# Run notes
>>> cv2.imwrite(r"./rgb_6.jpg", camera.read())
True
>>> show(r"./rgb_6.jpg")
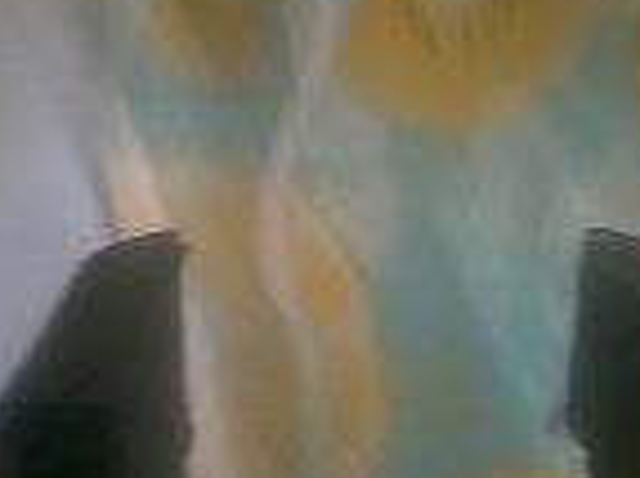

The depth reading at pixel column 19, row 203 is 16.2 cm.
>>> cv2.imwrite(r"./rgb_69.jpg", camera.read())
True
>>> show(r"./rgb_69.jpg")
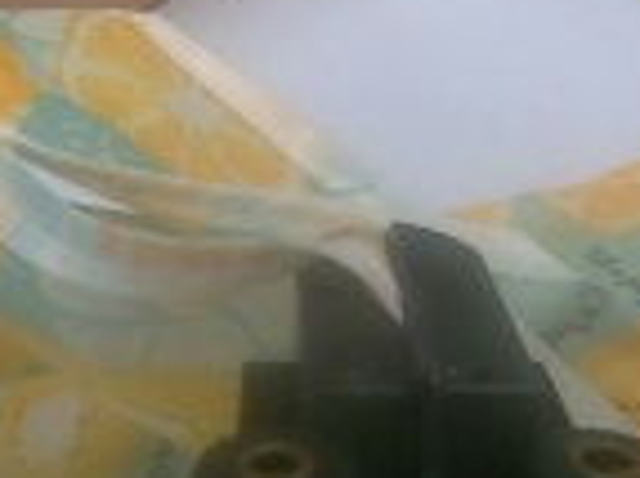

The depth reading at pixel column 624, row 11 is 37.7 cm.
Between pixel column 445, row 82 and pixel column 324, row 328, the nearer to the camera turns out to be pixel column 324, row 328.
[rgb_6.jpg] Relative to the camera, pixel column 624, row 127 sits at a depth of 16.6 cm.
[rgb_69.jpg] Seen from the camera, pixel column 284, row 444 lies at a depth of 7.4 cm.
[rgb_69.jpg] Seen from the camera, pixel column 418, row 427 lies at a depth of 8.1 cm.
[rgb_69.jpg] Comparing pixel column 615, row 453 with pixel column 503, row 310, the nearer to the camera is pixel column 615, row 453.
